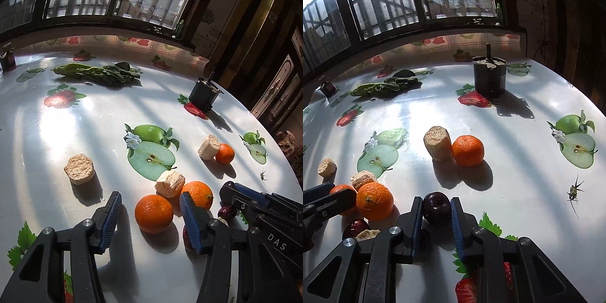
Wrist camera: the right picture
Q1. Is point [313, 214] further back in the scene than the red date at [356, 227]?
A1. no

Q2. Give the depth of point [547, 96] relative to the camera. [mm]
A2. About 233 mm.

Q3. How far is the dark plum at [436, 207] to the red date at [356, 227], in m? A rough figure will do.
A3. About 0.08 m.

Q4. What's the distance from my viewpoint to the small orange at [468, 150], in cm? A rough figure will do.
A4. Somewhere near 14 cm.

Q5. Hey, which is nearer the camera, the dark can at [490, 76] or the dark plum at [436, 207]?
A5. The dark plum, I think.

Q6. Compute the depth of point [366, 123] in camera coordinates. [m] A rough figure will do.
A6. It's about 0.23 m away.

